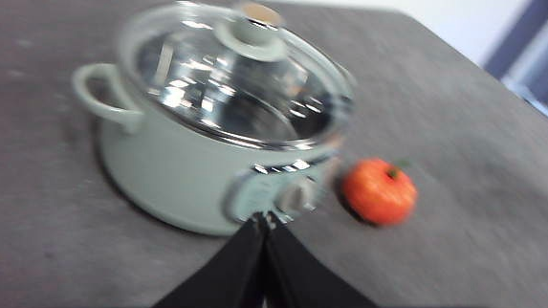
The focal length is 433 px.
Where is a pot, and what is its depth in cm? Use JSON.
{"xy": [189, 166], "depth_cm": 35.9}
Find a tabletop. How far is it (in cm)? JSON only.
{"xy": [27, 225], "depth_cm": 39.0}
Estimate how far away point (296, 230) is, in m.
0.479
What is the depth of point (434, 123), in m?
0.755
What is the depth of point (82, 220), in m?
0.411
